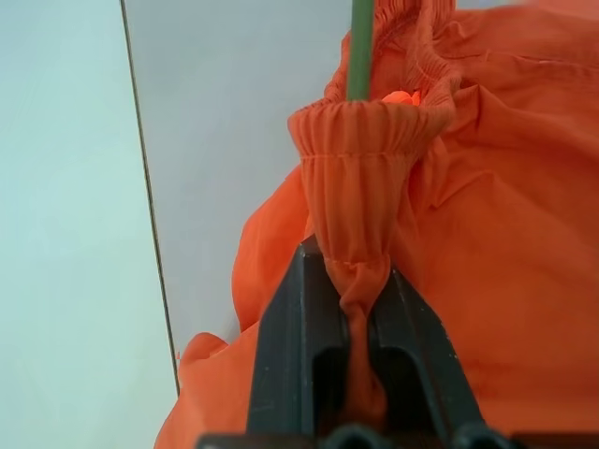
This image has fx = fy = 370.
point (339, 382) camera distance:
6.2 centimetres
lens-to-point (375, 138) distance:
6.0 centimetres
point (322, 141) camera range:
6.1 centimetres
